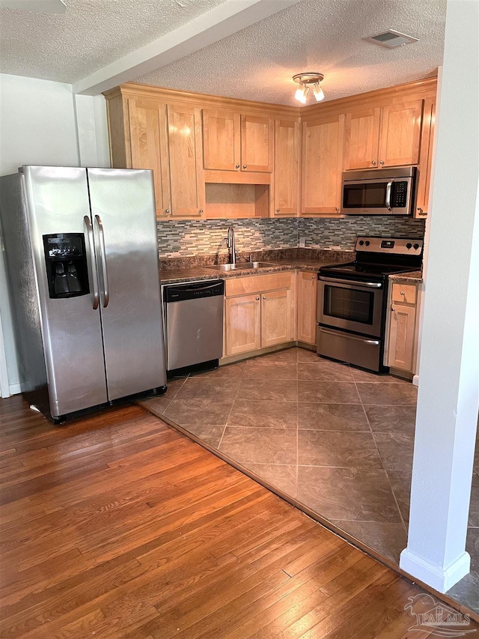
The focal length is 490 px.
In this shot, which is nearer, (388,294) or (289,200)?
(388,294)

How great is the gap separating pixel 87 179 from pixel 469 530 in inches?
117

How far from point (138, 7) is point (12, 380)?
2904 millimetres

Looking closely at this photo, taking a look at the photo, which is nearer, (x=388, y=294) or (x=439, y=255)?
(x=439, y=255)

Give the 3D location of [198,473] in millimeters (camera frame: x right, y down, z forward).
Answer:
(-232, 877, 2770)

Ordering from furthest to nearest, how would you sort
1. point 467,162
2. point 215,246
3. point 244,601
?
point 215,246 → point 244,601 → point 467,162

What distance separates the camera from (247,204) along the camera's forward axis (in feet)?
16.5

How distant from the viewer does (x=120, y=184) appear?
133 inches

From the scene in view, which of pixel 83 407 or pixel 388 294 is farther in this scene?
pixel 388 294

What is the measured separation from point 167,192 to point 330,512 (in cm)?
283

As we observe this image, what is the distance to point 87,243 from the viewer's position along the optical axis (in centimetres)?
328

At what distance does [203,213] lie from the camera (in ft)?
14.3

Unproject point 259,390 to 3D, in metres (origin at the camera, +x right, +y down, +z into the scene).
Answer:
(0.16, 0.58, 3.97)

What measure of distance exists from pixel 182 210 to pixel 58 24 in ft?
5.95

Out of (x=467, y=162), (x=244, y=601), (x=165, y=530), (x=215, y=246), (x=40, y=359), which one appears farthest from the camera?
(x=215, y=246)

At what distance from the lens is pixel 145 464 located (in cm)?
288

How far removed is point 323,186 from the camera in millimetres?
4789

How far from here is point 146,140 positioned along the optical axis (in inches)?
153

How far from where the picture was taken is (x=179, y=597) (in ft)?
6.23

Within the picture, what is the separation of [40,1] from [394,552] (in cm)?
291

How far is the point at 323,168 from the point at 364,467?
3.04 m

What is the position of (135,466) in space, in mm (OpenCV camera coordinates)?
(-609, 862, 2861)

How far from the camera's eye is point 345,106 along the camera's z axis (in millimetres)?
4434
